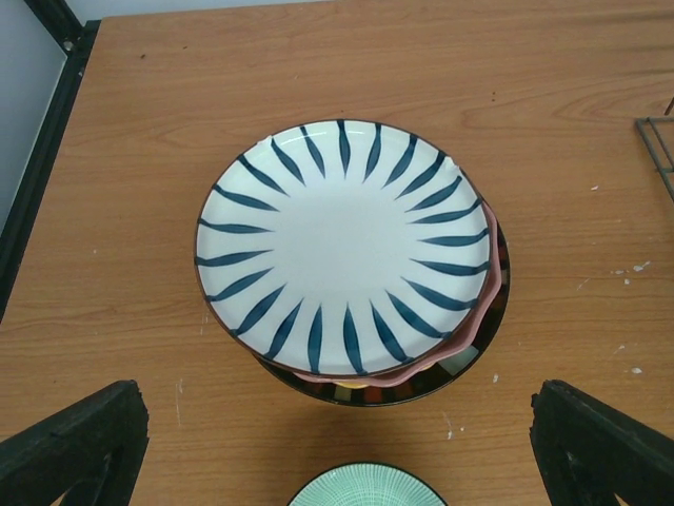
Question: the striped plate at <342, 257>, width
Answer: around 7.8 inches

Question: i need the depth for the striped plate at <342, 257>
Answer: around 11.3 inches

